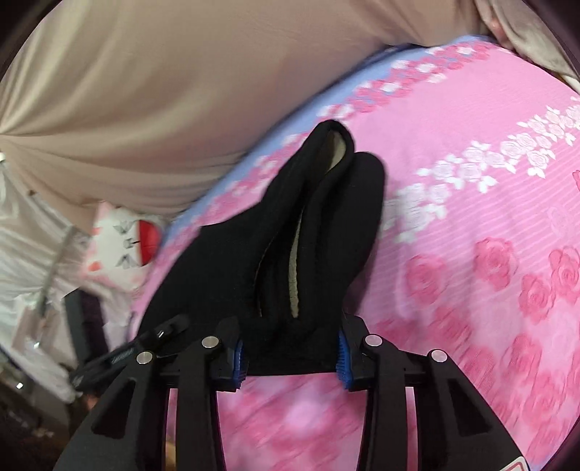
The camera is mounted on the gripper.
Input: In this picture, how far from the camera is the point at <438, 331>?
Output: I'd estimate 0.113 metres.
Input: Does the point at <104, 242> lie beyond 0.42 metres of the camera? Reply YES or NO.
Output: YES
Input: Depth of the point at <142, 288> from the viewer?
Output: Approximately 0.747 metres.
Input: What is the distance between the point at <438, 331> and the point at <168, 73>, measured point to point?
Output: Roughly 0.551 metres in a straight line.
Input: I'm wondering how far the point at <104, 242> is from the point at <445, 142>.
Output: It comes to 1.049 metres.
Input: Need the camera-distance difference: the point at <368, 300> minus the point at <201, 400>.
Output: Close to 0.110 metres.
Input: Tell me the distance from the viewpoint to the point at <168, 73>.
Output: The depth is 0.299 metres.
Input: The point at <445, 142> is how far from the camera?
Output: Somewhere near 0.174 metres.
